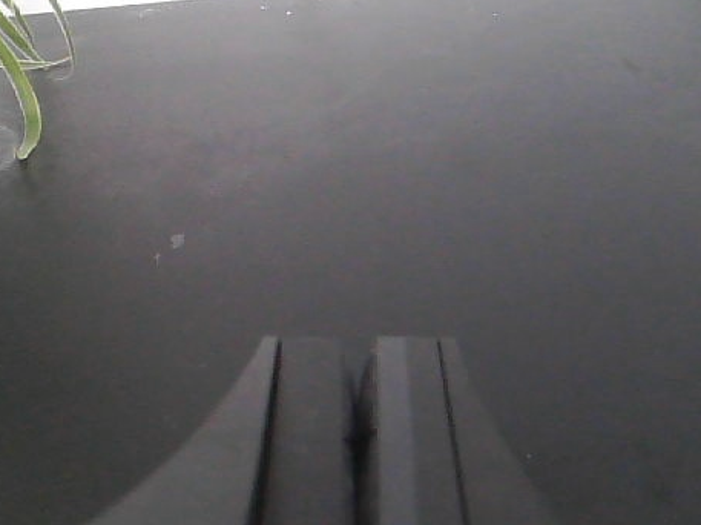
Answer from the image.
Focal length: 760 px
Find the real distance, not the image one, between pixel (470, 28) and pixel (0, 235). I need it in cm. -> about 42.0 cm
Find the real distance, not the image one, between pixel (158, 312) and pixel (434, 66). I need it in cm. -> about 32.5 cm
Find the real distance, not the image one, between pixel (631, 286) and pixel (272, 241). I need it in cm. -> about 18.5 cm
Pixel (470, 28) — depth (cm)? -> about 65.8 cm
I'd like the distance from the camera to pixel (434, 66). I need it in cm. -> about 59.3 cm
Report the depth value at pixel (167, 430). I need it in cm. -> about 31.0 cm
Estimate how far from the lens pixel (272, 241) is. I need it in cm. -> about 41.5 cm
